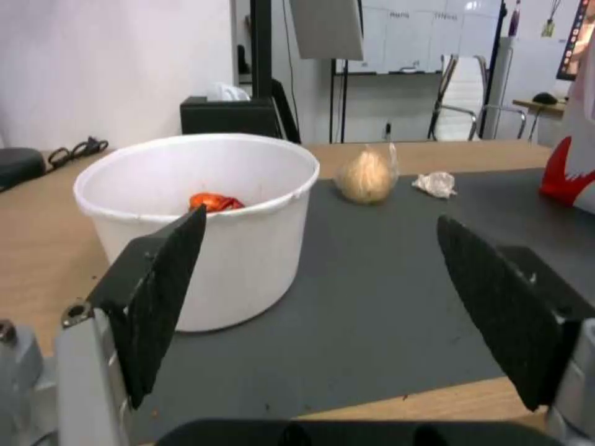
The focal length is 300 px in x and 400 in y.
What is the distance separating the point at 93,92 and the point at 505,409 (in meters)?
0.859

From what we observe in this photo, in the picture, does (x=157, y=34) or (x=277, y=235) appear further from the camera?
(x=157, y=34)

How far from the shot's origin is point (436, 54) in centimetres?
286.1

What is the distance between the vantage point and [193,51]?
2.330 ft

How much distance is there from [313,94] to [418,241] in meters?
2.728

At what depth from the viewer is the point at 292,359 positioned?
246mm

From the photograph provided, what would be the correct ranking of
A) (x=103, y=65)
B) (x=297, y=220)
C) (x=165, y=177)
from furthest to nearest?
(x=103, y=65), (x=165, y=177), (x=297, y=220)

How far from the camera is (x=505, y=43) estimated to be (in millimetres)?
2974

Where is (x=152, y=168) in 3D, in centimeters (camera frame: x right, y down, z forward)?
(-17.5, -5.1, 36.4)

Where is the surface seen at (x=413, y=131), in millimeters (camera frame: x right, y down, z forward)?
(1254, -756, 3225)

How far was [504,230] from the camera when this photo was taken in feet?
1.396

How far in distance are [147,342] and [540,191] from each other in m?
0.689

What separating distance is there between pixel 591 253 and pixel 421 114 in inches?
121.60

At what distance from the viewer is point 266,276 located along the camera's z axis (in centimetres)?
26.5

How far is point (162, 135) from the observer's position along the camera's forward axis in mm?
752

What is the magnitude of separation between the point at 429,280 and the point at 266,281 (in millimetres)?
184

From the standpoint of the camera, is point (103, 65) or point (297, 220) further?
point (103, 65)

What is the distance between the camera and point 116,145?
73.9cm

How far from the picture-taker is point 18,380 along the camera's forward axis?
0.218 ft

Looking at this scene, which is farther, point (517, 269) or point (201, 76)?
point (201, 76)

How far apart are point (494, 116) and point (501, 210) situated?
10.494 ft

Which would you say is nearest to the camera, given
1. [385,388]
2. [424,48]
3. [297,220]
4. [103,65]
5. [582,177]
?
[385,388]

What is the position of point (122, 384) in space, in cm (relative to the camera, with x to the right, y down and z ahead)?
(-4.5, 3.1, 7.8)
